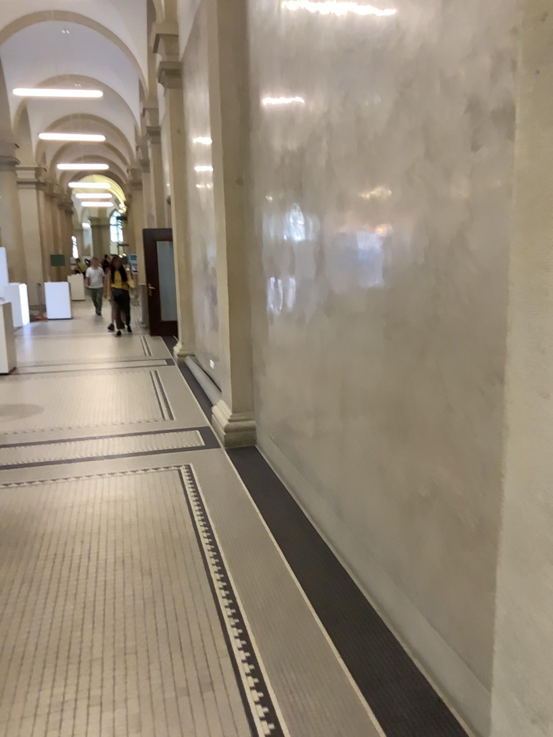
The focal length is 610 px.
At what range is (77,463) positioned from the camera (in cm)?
472

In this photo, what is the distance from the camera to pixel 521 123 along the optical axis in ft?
4.20

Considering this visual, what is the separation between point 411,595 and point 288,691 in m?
0.58

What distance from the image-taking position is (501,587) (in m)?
1.46

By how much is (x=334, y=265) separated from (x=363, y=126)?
683 mm

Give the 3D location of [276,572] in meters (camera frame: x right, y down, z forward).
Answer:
(-0.01, 1.03, 3.05)

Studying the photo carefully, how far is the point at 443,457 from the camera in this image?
2078 mm

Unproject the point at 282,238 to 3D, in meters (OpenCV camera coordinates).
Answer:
(0.03, -0.80, 3.83)

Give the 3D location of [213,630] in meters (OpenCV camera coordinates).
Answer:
(-0.27, 1.12, 2.58)

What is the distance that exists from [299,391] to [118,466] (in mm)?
1746

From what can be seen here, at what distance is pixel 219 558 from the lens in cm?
319

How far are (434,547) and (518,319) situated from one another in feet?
3.66

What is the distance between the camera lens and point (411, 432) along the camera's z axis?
7.55 feet

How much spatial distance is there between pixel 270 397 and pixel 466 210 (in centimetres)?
280

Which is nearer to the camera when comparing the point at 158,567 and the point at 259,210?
the point at 158,567

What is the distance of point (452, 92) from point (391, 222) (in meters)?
0.56

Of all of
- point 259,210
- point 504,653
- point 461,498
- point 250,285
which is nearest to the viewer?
point 504,653

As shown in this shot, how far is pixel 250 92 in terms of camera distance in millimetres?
4543

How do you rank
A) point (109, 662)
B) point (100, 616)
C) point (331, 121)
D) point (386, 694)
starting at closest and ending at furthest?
point (386, 694)
point (109, 662)
point (100, 616)
point (331, 121)

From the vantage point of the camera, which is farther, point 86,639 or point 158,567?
point 158,567

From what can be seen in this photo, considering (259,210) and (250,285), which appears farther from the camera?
(250,285)

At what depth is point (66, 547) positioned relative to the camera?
11.0ft

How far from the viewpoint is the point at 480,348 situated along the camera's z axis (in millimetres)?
1819
